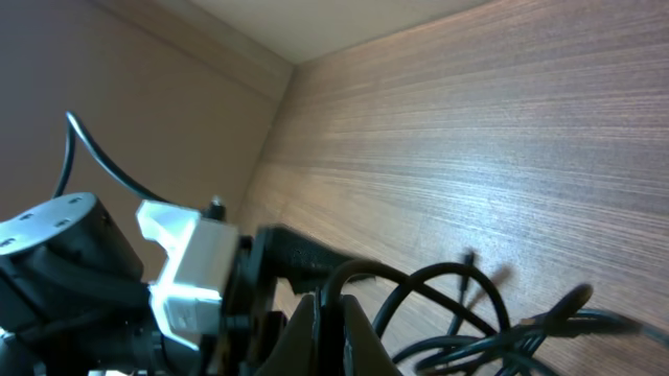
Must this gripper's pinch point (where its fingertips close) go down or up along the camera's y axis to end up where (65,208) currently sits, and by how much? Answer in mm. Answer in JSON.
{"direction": "up", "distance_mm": 22}

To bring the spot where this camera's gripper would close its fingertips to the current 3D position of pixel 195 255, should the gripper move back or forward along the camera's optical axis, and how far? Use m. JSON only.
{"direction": "forward", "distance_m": 0.056}

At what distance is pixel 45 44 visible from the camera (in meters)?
0.692

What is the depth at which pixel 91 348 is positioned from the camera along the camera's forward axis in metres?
0.202

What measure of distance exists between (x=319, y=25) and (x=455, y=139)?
0.418m

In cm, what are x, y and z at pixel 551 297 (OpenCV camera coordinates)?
(17.4, 8.7, 26.6)

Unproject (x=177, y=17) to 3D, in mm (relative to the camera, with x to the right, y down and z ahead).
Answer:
(-361, -398, 787)

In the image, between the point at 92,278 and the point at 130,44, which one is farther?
the point at 130,44

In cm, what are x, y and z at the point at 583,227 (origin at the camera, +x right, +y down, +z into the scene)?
(19.8, 3.2, 26.3)

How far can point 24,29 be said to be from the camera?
2.216 feet

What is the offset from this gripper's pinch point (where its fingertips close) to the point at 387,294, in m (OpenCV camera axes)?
(0.067, 0.092, 0.306)

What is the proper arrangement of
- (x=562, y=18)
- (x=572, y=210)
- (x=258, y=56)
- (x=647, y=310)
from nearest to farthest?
1. (x=647, y=310)
2. (x=572, y=210)
3. (x=562, y=18)
4. (x=258, y=56)

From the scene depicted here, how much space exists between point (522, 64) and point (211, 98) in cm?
70.7

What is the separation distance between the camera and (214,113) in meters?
0.853

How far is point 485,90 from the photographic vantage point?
382 millimetres

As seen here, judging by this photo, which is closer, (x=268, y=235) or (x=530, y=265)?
(x=268, y=235)

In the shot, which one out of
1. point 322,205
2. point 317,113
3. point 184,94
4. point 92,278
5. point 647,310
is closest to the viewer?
point 92,278

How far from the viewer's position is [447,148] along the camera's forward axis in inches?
15.71

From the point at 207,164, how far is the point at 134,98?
0.718 feet

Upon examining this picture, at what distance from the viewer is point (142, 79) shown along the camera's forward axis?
2.541 feet

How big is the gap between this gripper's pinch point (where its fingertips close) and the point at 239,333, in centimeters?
10.9

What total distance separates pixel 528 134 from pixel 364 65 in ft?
1.204

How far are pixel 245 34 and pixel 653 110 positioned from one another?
82.3 centimetres

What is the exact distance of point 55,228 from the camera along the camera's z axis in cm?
18.0

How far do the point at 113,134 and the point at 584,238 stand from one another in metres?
0.867

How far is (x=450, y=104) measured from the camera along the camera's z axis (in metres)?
0.418

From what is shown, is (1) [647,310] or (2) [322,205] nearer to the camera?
(1) [647,310]
